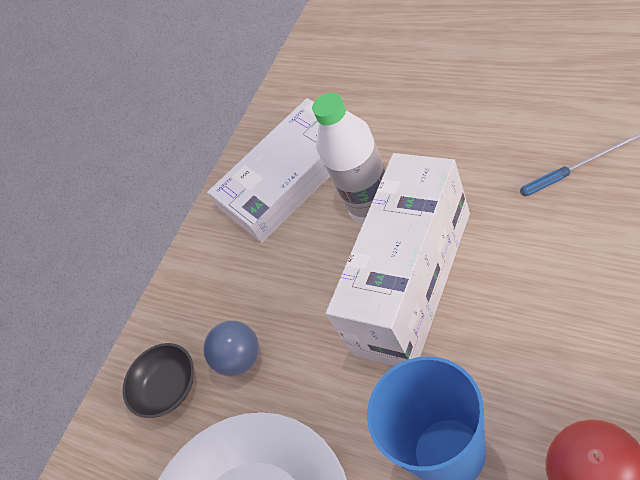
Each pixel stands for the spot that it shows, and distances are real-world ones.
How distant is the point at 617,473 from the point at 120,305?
1.64 metres

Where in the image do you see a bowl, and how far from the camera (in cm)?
[158, 380], 76.5 cm

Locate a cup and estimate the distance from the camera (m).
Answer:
(429, 419), 0.634 m

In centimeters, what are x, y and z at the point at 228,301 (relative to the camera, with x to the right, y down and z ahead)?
(-10.2, 6.9, 79.8)

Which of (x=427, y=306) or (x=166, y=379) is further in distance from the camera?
(x=166, y=379)

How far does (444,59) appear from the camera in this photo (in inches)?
35.22

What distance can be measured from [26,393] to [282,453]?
1.46 metres

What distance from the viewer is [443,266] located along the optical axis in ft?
2.31

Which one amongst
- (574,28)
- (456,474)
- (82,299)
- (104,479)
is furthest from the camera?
(82,299)

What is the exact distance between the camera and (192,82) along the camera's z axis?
2.40 meters

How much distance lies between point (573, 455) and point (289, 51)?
678 mm

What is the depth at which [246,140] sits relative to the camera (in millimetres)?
933

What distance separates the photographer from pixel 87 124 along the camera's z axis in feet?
8.10

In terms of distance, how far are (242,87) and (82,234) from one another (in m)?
0.68

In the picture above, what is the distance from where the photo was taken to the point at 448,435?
63.1 centimetres

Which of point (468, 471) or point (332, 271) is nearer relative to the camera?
point (468, 471)

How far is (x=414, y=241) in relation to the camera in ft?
2.12

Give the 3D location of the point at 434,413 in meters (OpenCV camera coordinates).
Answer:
(0.101, 0.153, 0.630)

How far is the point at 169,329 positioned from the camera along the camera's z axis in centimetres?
80.3
